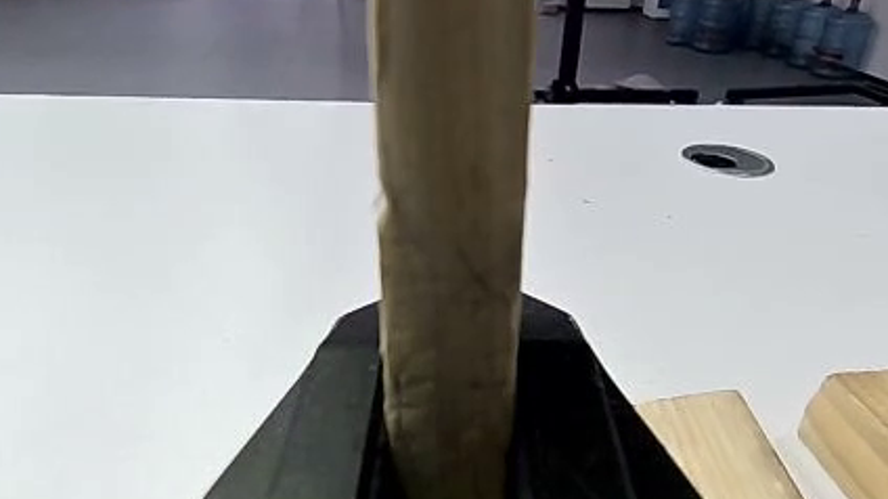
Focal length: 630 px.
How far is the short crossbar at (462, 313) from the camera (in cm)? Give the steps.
Real size ≈ 1.3 cm
Edges: (380, 313), (520, 313)
Size in pixels = 520 − 380 = 140 px
Distance from the camera = focal length × real size / size in pixels = 630 × 1.3 / 140 = 5.8 cm
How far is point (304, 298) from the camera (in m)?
0.261
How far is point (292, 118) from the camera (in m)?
0.456
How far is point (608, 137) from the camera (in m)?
0.454
